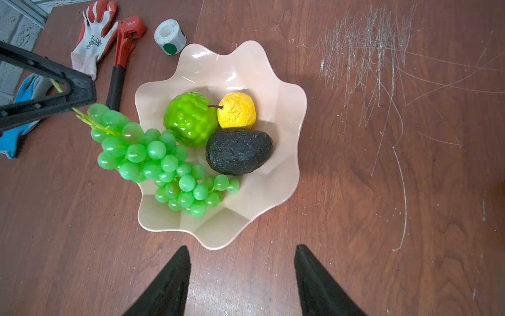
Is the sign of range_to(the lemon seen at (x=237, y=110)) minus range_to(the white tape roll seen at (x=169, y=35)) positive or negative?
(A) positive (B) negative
B
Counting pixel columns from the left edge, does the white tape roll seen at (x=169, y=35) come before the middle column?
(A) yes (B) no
A
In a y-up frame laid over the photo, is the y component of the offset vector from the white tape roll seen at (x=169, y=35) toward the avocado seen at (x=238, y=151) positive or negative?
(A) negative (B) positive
A
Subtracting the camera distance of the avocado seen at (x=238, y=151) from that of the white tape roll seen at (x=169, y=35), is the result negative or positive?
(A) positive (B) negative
A
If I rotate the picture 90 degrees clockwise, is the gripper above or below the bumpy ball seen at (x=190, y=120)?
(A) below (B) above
A
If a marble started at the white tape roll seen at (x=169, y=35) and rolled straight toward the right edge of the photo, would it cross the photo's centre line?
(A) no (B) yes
B
